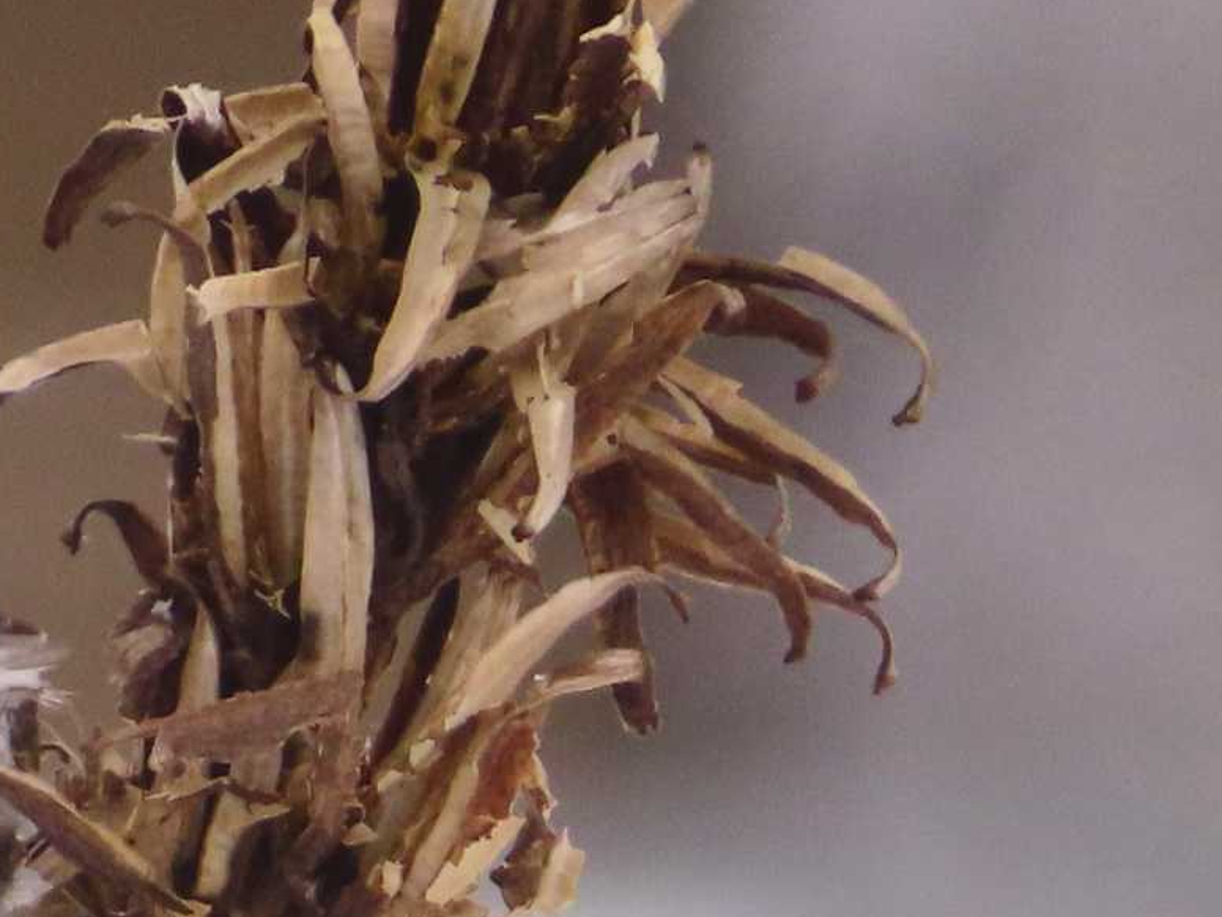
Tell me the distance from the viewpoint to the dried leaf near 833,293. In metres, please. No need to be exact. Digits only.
0.26
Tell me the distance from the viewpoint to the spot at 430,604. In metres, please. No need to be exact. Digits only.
0.26
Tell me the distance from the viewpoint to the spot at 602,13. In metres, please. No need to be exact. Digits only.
0.26
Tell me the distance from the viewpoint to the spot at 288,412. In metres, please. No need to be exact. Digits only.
0.26
